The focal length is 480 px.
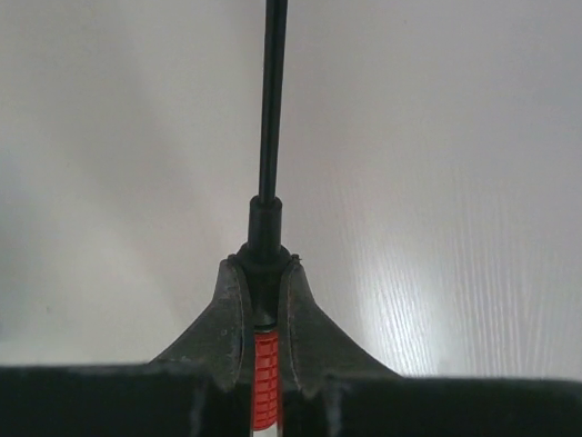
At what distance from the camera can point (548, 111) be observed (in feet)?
0.977

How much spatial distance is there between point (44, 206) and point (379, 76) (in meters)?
0.225

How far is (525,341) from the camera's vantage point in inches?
16.40

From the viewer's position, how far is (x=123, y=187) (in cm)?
30.2

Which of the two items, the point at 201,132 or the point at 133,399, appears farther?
the point at 201,132

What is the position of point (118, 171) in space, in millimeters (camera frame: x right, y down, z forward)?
(-108, -29, 295)

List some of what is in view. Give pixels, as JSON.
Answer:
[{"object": "thin dark shaft", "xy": [273, 79]}, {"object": "red handle", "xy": [266, 374]}]

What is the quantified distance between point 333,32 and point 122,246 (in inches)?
7.71

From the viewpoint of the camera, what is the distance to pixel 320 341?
0.084 meters

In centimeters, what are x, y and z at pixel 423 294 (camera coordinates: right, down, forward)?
(10.2, 5.8, 37.4)

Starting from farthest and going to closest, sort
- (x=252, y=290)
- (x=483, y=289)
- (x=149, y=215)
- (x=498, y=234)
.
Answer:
(x=483, y=289) > (x=498, y=234) > (x=149, y=215) > (x=252, y=290)

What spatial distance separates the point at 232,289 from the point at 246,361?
3.9 cm

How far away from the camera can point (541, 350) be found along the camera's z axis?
42.5cm

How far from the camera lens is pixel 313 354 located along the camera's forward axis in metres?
0.078

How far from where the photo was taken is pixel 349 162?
1.002ft

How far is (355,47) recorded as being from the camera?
0.870 ft

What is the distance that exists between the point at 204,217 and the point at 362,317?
0.501 ft

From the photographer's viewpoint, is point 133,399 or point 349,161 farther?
point 349,161
